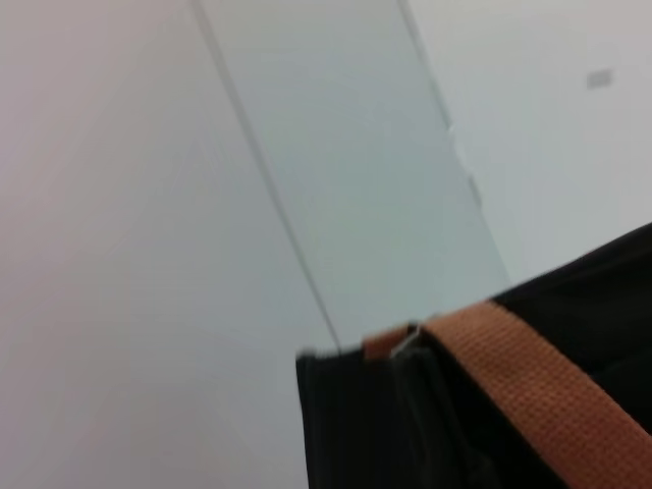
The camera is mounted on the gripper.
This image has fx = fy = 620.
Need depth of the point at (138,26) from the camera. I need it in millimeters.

606

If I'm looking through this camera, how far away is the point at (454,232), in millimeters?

869

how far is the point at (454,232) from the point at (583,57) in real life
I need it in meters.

0.271

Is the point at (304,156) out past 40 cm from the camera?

Yes.

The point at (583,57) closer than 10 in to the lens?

No.

